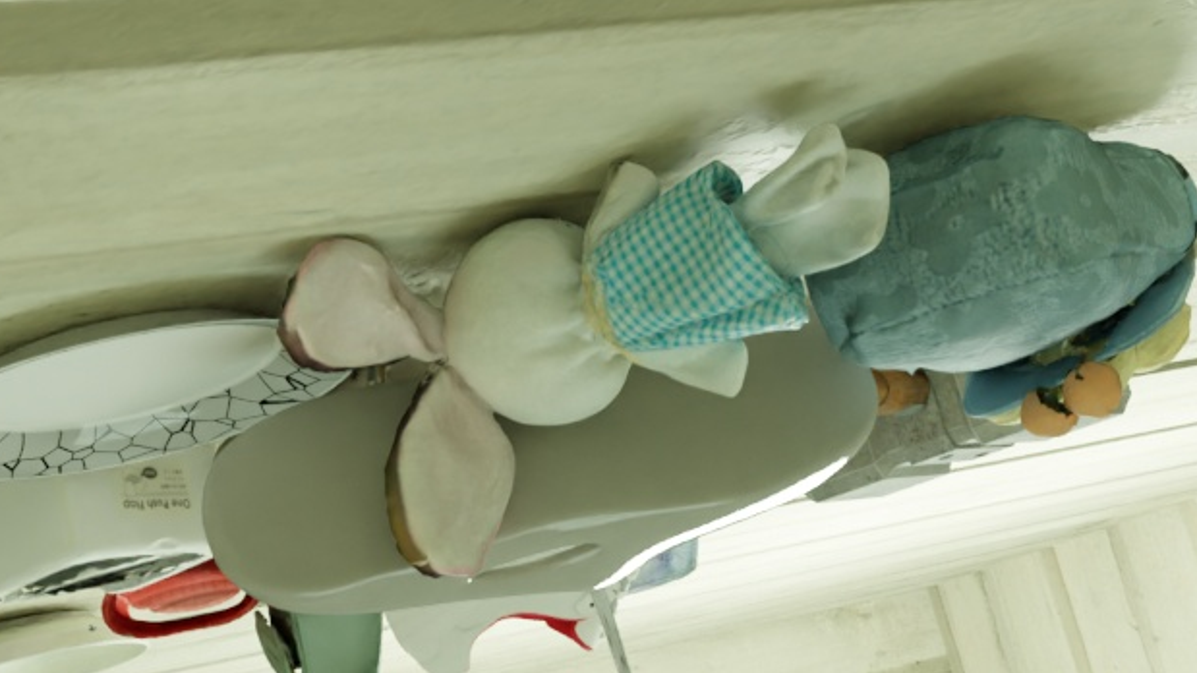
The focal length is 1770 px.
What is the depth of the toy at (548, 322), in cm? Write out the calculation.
Edges: (389, 504), (888, 164)
Real size parallel to the image plane ≈ 21.3 cm
Size in the image = √((888 - 389)² + (504 - 164)²) = 604 px
Depth = focal length · real size / size in the image = 1770 · 21.3 / 604 = 62.4 cm
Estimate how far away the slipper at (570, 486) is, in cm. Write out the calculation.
Edges: (204, 520), (868, 435)
Real size parallel to the image plane ≈ 26.8 cm
Size in the image = √((868 - 204)² + (520 - 435)²) = 669 px
Depth = focal length · real size / size in the image = 1770 · 26.8 / 669 = 70.9 cm
